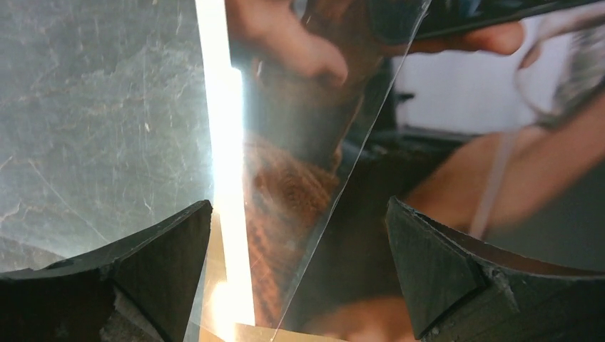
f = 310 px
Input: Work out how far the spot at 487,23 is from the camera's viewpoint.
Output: 13.1 cm
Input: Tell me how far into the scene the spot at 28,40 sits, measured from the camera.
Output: 21.4 cm
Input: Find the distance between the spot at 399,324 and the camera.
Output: 17.0 cm
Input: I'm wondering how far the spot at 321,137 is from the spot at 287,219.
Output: 5.1 cm
